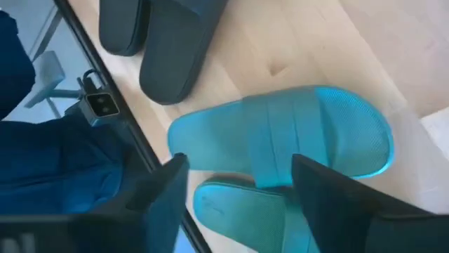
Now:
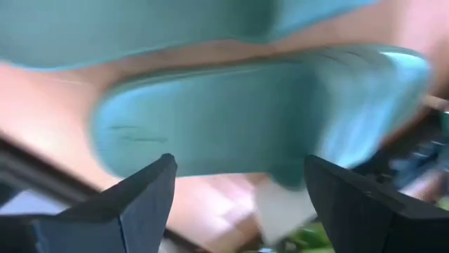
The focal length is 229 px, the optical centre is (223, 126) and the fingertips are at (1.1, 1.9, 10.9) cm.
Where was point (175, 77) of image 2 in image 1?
[234, 186]
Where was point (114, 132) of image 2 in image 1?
[203, 200]
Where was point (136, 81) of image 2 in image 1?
[218, 182]
